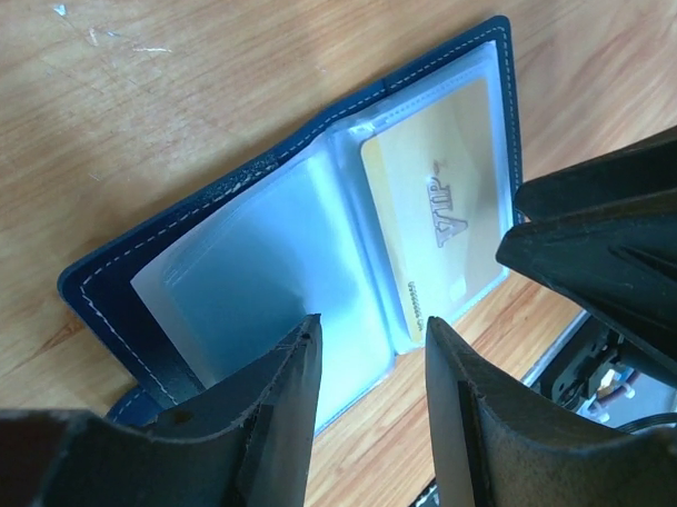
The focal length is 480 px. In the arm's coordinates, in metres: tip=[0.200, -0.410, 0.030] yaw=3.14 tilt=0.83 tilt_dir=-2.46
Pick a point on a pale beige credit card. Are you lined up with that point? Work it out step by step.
Pale beige credit card: pixel (428, 158)
Going straight down, the gripper lands at: (346, 308)
Offset right in the picture ≈ 0.028 m
Offset up in the picture ≈ 0.047 m
Picture right, in the arm's axes = (cos(yaw), sin(yaw)) = (cos(3.14), sin(3.14)) = (-1.000, 0.002)
Picture up, in the arm's axes = (-sin(yaw), cos(yaw)) = (-0.002, -1.000)
Move = offset right × picture right + offset up × picture up = 0.028 × (-1.000, 0.002) + 0.047 × (-0.002, -1.000) = (-0.028, -0.047) m
Goal = tip + move = (0.200, -0.410) + (-0.028, -0.047) = (0.172, -0.457) m
Distance to move = √((-0.028)² + (-0.047)²) = 0.055 m
Lined up (within 0.02 m)? 0.055 ≥ 0.02, so no
